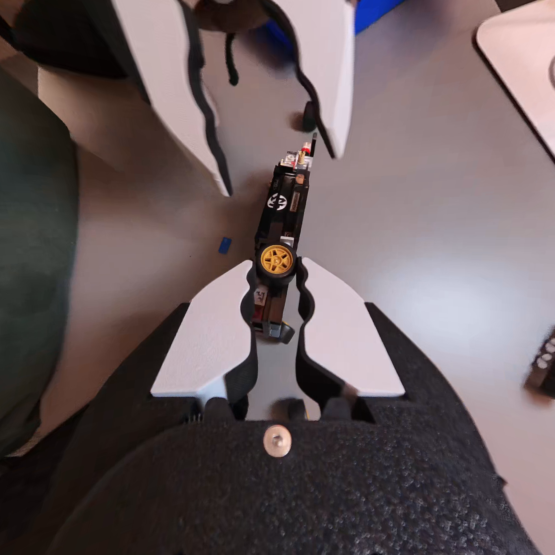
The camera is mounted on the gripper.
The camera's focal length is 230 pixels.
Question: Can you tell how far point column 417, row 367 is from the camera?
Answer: Depth: 0.069 metres.

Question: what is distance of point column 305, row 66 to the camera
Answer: The depth is 0.100 metres.

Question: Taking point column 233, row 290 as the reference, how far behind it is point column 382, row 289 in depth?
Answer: By about 0.120 metres.

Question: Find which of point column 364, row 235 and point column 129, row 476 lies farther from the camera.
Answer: Point column 364, row 235, by depth.

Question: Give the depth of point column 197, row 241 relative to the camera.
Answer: That's 0.237 metres.

